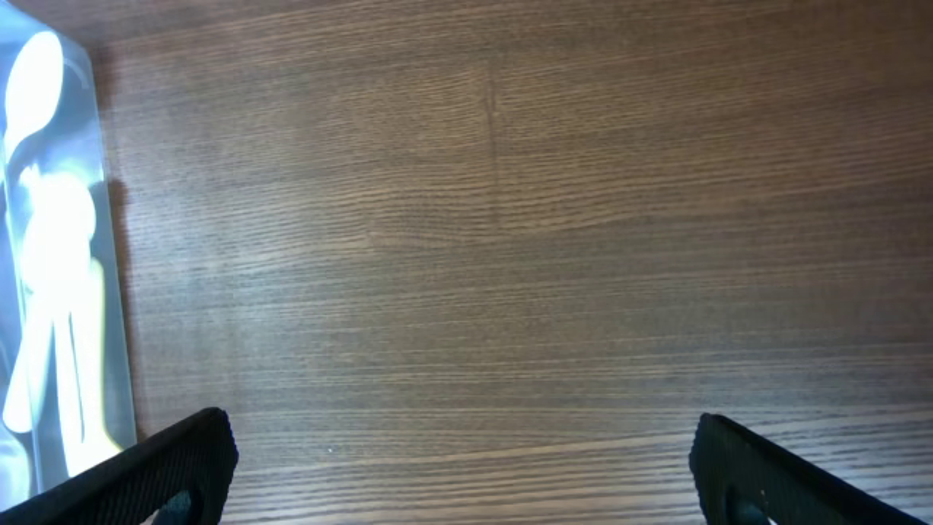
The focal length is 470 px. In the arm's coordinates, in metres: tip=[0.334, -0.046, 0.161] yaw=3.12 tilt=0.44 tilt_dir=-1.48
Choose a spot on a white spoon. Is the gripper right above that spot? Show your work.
White spoon: at (37, 73)
Spot straight below the gripper: (480, 325)
Error right in the picture ≈ -0.257 m
Error up in the picture ≈ 0.143 m
Picture right, in the arm's axes = (cos(yaw), sin(yaw)) = (cos(3.12), sin(3.12)) = (-1.000, 0.022)
Picture up, in the arm's axes = (-sin(yaw), cos(yaw)) = (-0.022, -1.000)
Move = error right * picture right + error up * picture up = -0.257 * (-1.000, 0.022) + 0.143 * (-0.022, -1.000) = (0.254, -0.149) m
Target = tip + move = (0.334, -0.046) + (0.254, -0.149) = (0.588, -0.195) m
Distance to move = sqrt(0.254^2 + (-0.149)^2) = 0.294 m
Lined up (within 0.02 m)? 0.294 >= 0.02, so no
